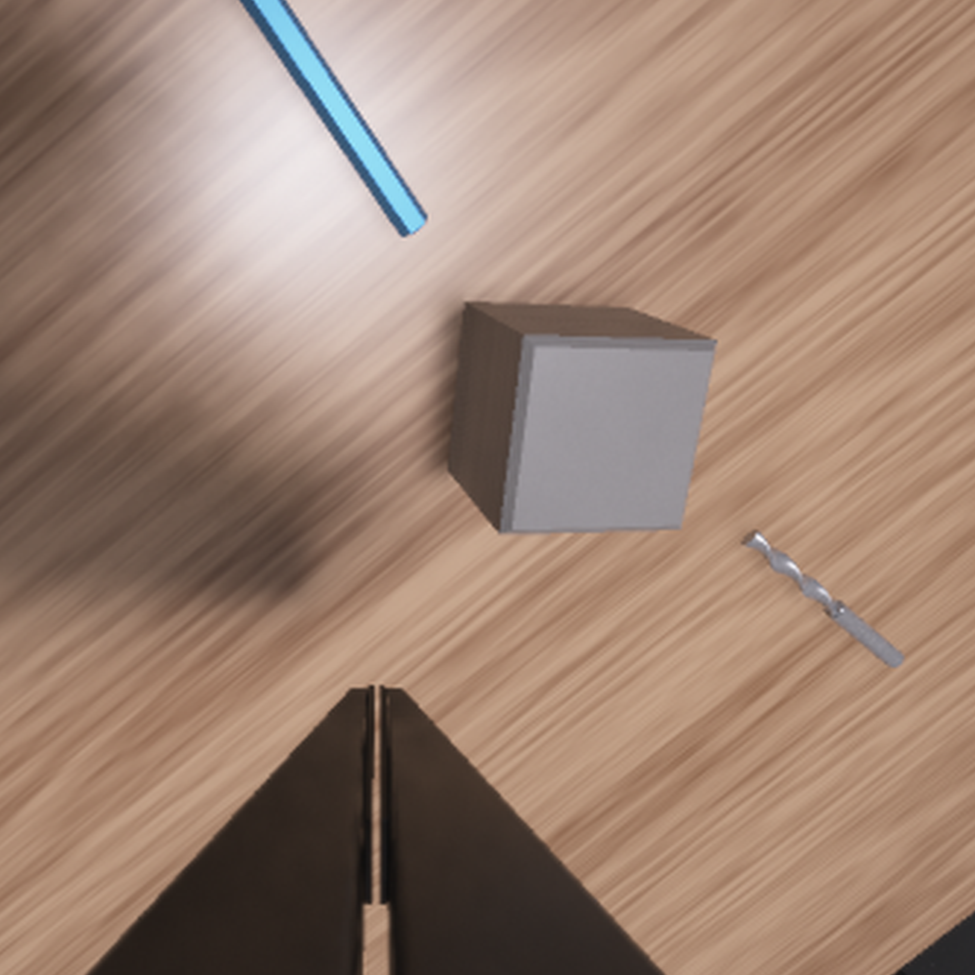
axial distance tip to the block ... 11mm
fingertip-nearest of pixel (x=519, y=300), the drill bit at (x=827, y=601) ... pixel (x=519, y=300)
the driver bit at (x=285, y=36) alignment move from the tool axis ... left by 14mm, then up by 100mm
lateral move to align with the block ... right by 31mm
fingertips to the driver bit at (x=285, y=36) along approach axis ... 18mm
